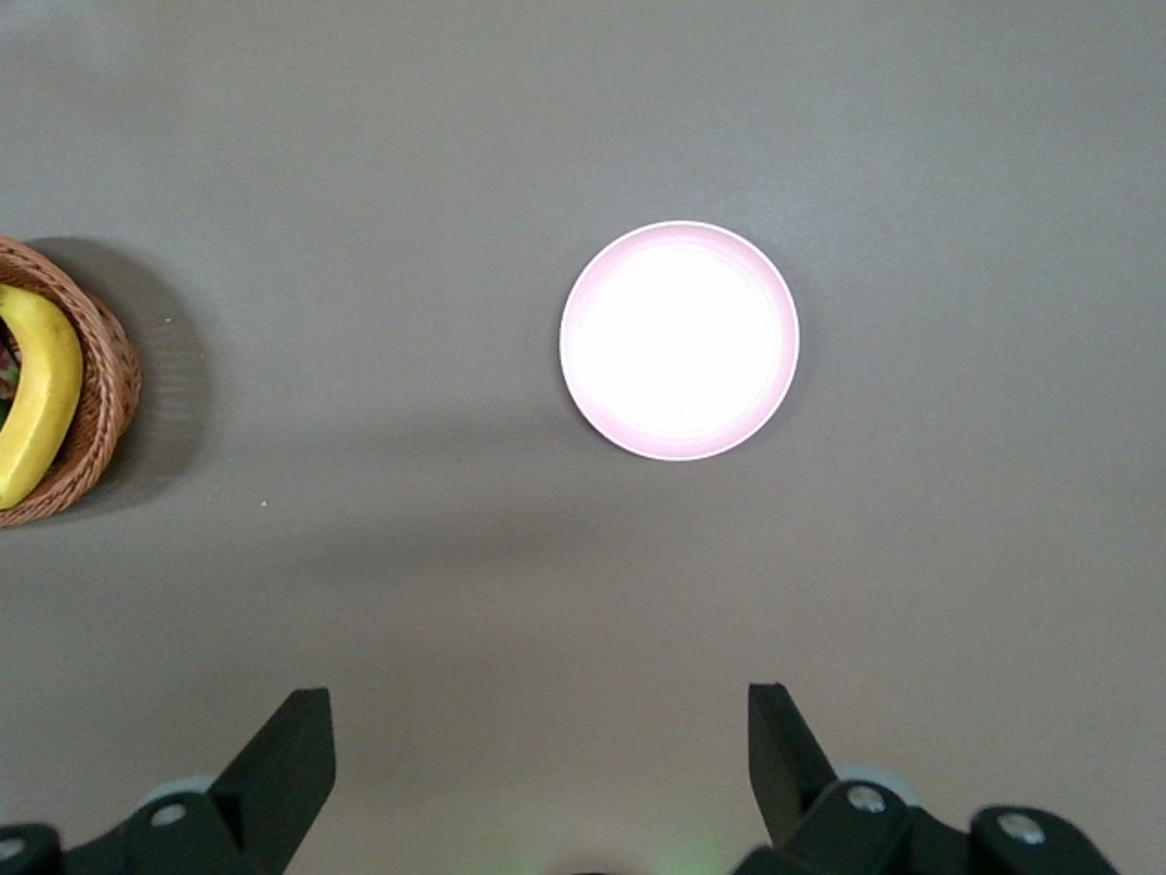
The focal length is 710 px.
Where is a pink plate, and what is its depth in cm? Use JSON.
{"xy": [678, 339], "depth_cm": 59.2}
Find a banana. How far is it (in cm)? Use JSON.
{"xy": [37, 391], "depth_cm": 58.2}
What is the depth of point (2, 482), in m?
0.577
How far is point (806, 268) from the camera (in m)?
0.586
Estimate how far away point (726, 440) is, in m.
0.594
